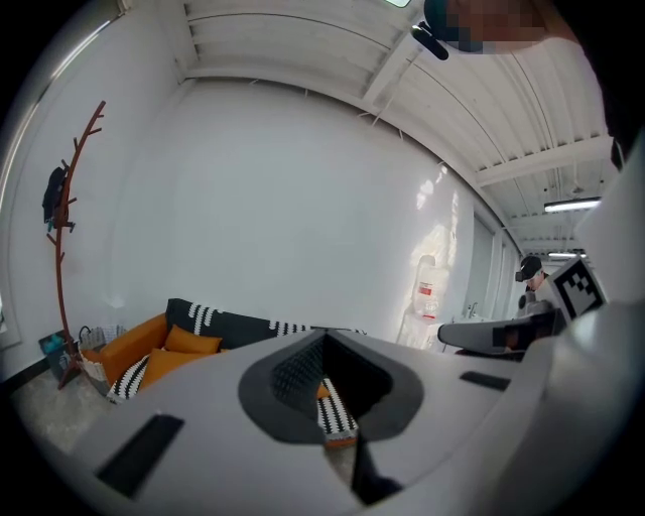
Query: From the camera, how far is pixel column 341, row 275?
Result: 113 cm
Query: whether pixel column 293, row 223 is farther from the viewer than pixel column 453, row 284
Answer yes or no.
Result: No
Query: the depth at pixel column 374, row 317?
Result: 121 cm
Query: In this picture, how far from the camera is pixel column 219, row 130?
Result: 85 cm
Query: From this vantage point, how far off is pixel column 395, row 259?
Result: 126 cm
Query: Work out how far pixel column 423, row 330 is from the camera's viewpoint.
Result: 102 cm
